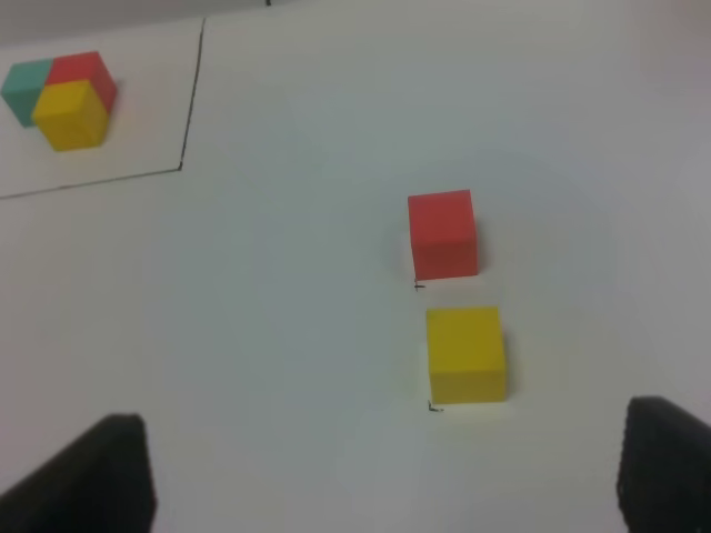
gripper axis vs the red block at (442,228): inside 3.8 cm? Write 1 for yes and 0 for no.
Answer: 0
